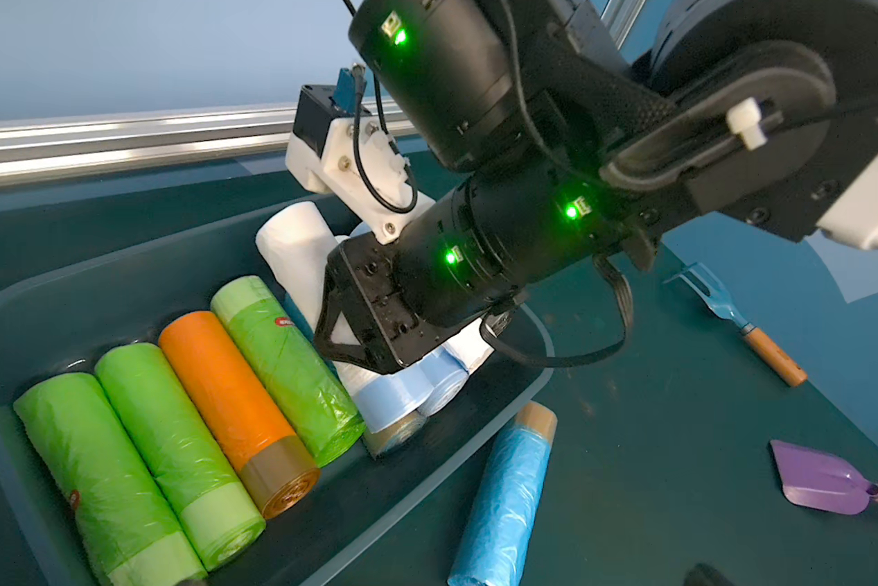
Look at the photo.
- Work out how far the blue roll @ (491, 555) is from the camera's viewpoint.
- Close to 12.0 inches.
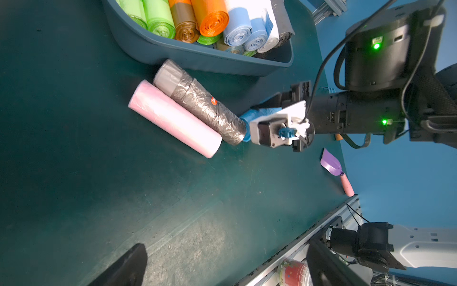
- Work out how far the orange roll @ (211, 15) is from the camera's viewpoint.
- Close to 8.7 inches.
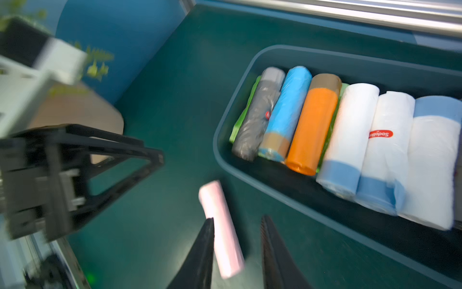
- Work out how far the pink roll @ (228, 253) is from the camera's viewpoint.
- Close to 9.7 inches.
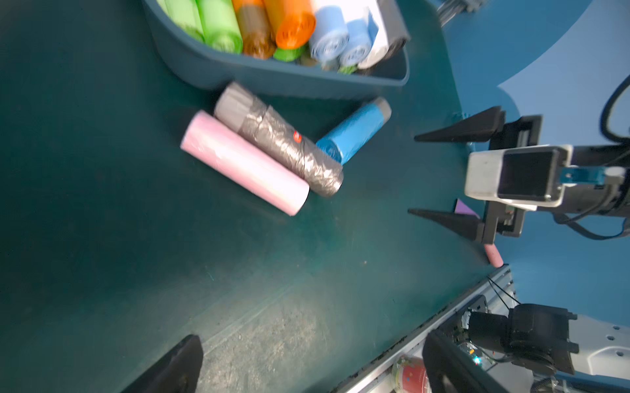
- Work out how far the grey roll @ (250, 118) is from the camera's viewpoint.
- Close to 8.5 inches.
